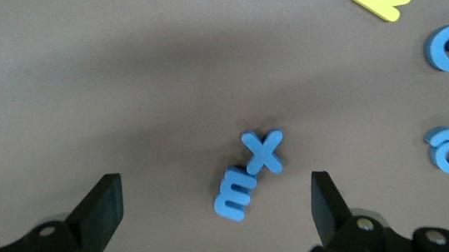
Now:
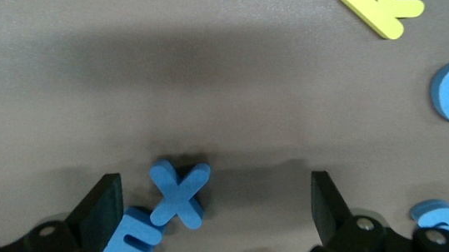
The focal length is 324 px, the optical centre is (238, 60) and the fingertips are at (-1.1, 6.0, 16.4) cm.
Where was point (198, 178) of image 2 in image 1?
[276, 137]
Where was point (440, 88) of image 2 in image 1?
[430, 49]
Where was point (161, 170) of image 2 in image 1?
[249, 136]
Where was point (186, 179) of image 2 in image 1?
[267, 139]
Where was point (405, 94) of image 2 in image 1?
[407, 56]
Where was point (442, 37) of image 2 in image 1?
[428, 13]
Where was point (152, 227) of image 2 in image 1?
[249, 176]
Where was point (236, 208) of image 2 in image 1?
[303, 154]
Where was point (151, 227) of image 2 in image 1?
[248, 176]
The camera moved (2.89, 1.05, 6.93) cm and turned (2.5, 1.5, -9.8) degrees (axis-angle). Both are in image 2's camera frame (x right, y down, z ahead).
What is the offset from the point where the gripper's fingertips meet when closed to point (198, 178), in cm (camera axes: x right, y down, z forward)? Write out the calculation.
Match in image 1: (276, 137)
Lens distortion: small
Corrected for the turn = (276, 137) rotated by (-2.5, -1.5, 9.8) degrees = (253, 157)
Shift in x = 253 − 198 = 55 px
Pixels from centre = 253 − 238 = 15 px
Depth = (focal length × move right − pixels from centre × move ahead) ÷ shift = (324 × 2.89 − 15 × 6.93) ÷ 55 = (936.36 − 103.95) ÷ 55 = 832.41 ÷ 55 = 15.1 cm
Right of the camera = (x − centre x) × depth ÷ focal length = (198 − 238) × 15.1 ÷ 324 = -1.9 cm
Down from the camera = (y − centre y) × depth ÷ focal length = (178 − 60) × 15.1 ÷ 324 = 5.5 cm
From the fingertips = (right, down, depth) − fingertips = (-1.9, 5.5, 15.1) − (-1.1, 6.0, 16.4) = (-0.8, -0.5, -1.3) cm
Is that point where the fingertips would close? yes
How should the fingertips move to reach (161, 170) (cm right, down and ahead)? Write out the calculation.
Match in image 1: (249, 136)
Lens distortion: small
Corrected for the turn = (249, 136) rotated by (-2.5, -1.5, 9.8) degrees = (226, 151)
Shift in x = 226 − 161 = 65 px
Pixels from centre = 226 − 238 = -12 px
Depth = (focal length × move right − pixels from centre × move ahead) ÷ shift = (324 × 2.89 − (-12) × 6.93) ÷ 65 = (936.36 − (-83.16)) ÷ 65 = 1019.52 ÷ 65 = 15.7 cm
Right of the camera = (x − centre x) × depth ÷ focal length = (161 − 238) × 15.7 ÷ 324 = -3.7 cm
Down from the camera = (y − centre y) × depth ÷ focal length = (170 − 60) × 15.7 ÷ 324 = 5.3 cm
From the fingertips = (right, down, depth) − fingertips = (-3.7, 5.3, 15.7) − (-1.1, 6.0, 16.4) = (-2.6, -0.7, -0.7) cm
Is that point where the fingertips would close? maybe
